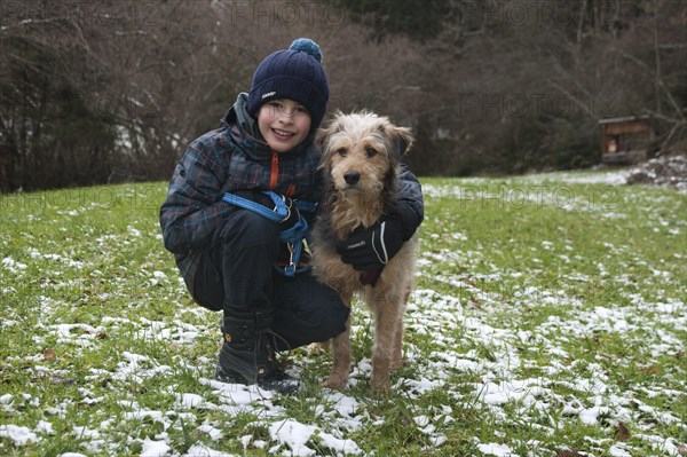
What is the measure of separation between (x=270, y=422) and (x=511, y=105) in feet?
101

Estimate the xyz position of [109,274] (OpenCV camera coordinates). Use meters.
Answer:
(-2.47, 0.48, 6.07)

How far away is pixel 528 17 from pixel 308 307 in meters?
31.7

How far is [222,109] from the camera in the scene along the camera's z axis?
1923 cm

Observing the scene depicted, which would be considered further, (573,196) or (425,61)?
(425,61)

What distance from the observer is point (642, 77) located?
86.2 feet

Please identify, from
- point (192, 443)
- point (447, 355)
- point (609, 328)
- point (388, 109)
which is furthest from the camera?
point (388, 109)

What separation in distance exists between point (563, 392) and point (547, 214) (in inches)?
391

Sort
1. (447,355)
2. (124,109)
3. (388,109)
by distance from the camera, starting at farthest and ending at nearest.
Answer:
(388,109) > (124,109) > (447,355)

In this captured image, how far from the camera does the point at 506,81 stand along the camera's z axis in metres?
31.2

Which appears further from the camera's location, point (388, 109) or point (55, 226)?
point (388, 109)

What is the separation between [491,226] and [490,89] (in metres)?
21.4

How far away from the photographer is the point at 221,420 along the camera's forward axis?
2910 mm

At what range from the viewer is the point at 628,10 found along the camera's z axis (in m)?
29.6

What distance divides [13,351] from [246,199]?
186 centimetres

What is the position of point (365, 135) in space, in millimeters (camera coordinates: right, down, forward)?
(137, -570, 3529)

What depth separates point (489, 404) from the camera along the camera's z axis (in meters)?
3.68

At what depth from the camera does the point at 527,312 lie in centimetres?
640

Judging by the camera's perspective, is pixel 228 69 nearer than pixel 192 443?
No

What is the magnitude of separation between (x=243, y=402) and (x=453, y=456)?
1162 mm

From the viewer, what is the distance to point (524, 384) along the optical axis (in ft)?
13.5

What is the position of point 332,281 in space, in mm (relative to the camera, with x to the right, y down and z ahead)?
(-70, 337, 3682)

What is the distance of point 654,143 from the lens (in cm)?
2591
